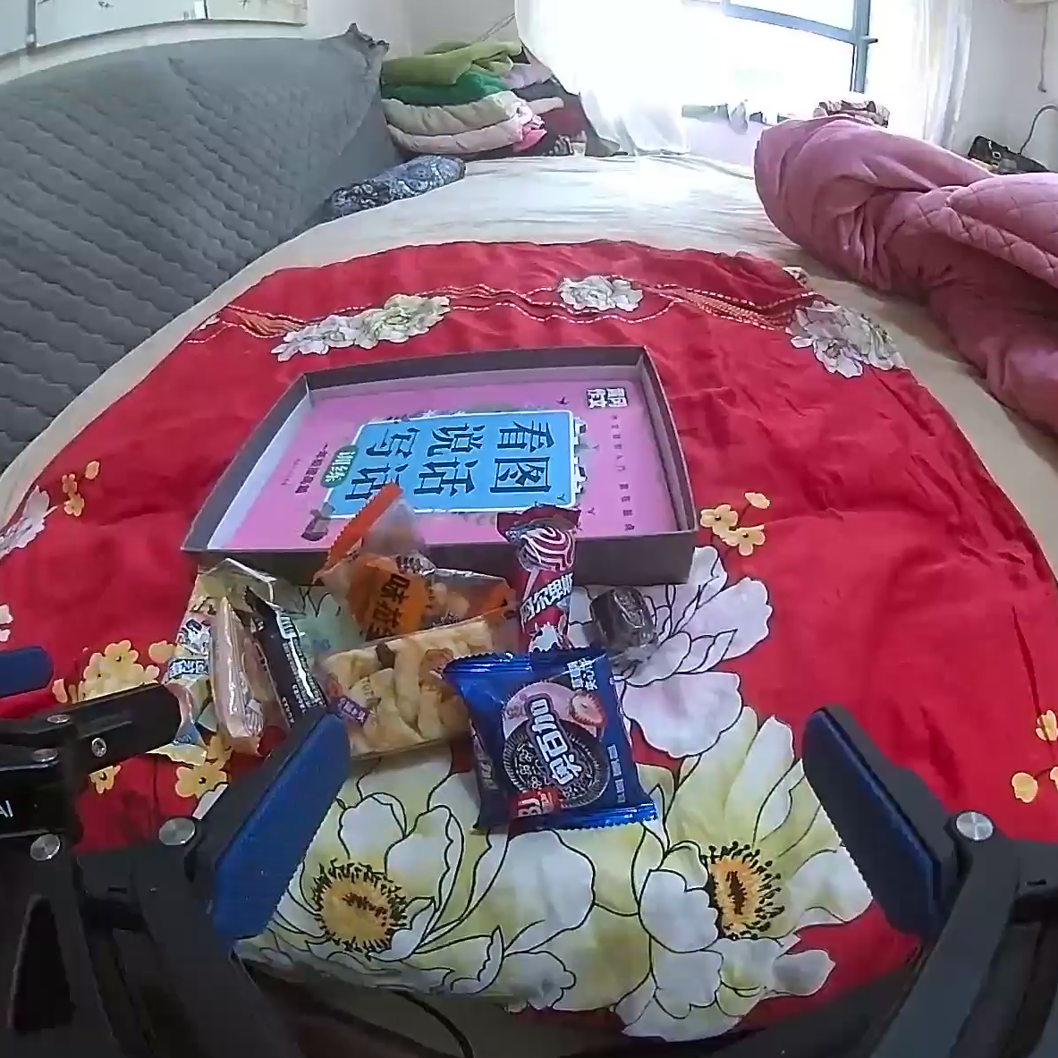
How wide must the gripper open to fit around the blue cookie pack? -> approximately 5.9 centimeters
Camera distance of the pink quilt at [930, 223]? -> approximately 47.9 centimeters
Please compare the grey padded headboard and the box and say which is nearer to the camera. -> the box
